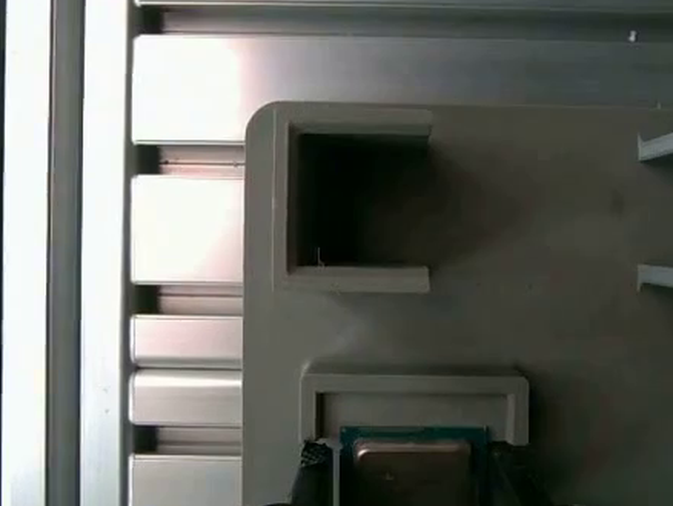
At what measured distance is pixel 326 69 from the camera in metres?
0.17

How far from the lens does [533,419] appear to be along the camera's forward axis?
0.16 m

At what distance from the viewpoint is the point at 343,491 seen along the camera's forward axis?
15.5 centimetres

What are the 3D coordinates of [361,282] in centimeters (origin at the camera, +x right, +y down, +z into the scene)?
(0.5, 0.6, 12.7)

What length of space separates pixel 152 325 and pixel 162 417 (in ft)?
0.09

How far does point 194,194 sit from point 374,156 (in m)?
0.05

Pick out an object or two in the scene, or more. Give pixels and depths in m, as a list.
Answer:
- shallow pocket (417,388): 0.156 m
- grey fixture plate (593,331): 0.162 m
- cpu (412,500): 0.153 m

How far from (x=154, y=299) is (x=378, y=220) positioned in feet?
0.23

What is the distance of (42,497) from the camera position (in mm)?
182

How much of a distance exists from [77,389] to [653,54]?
19.1 cm

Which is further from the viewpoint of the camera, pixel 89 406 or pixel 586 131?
pixel 89 406

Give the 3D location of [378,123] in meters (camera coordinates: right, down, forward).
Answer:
(0.009, -0.027, 0.128)

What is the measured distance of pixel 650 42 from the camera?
0.538 ft

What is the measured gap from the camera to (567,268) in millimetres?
162

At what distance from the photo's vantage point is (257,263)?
0.17 m

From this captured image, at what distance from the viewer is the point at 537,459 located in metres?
0.16
